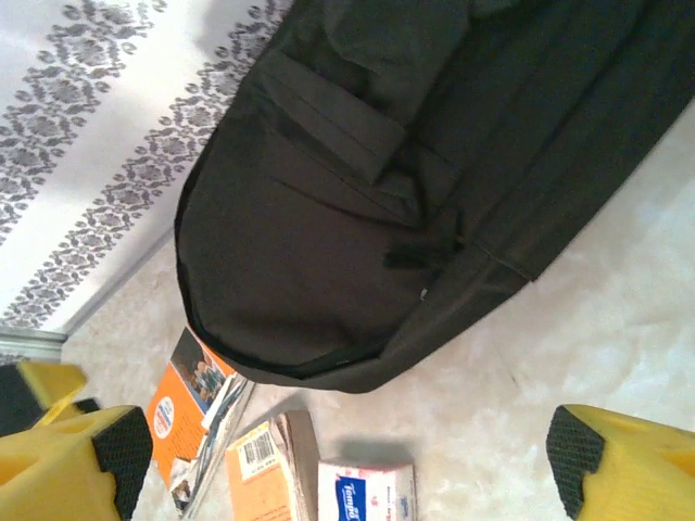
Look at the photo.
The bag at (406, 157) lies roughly 0.22m from the fingertips.
